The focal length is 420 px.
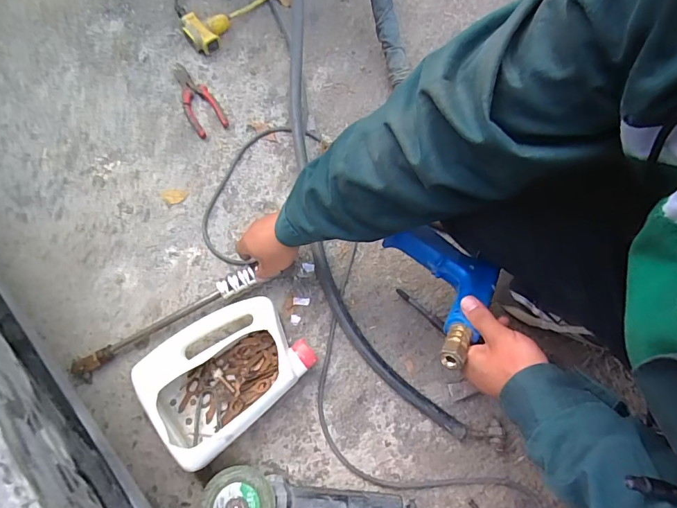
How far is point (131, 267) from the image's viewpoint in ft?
2.40

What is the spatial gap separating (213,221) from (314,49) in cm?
41.4

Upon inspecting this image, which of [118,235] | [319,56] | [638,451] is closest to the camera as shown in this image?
[638,451]

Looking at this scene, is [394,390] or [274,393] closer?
[274,393]

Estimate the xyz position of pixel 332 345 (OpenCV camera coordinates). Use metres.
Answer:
(-0.010, 0.148, 0.691)

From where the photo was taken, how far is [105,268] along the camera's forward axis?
0.73 m

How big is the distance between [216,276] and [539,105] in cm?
57.3

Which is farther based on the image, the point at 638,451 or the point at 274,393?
the point at 274,393

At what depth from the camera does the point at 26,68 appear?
85.5cm

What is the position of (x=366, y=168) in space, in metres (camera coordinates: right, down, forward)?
(0.027, -0.083, 0.406)

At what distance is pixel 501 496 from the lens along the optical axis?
633 mm

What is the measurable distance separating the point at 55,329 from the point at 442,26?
931 mm

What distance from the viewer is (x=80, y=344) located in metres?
0.70

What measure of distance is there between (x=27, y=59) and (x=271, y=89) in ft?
1.69

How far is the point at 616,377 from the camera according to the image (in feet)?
2.23

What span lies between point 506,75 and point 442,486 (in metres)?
0.58

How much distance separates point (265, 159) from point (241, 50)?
0.26 meters

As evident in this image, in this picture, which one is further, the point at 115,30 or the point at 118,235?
the point at 115,30

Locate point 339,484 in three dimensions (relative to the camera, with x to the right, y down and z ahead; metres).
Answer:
(0.001, 0.341, 0.635)

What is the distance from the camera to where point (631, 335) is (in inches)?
11.24

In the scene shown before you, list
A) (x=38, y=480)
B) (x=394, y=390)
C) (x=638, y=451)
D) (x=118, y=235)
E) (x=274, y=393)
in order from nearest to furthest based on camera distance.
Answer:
1. (x=38, y=480)
2. (x=638, y=451)
3. (x=274, y=393)
4. (x=394, y=390)
5. (x=118, y=235)

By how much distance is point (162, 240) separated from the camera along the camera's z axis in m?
0.75

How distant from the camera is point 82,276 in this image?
72.6 centimetres
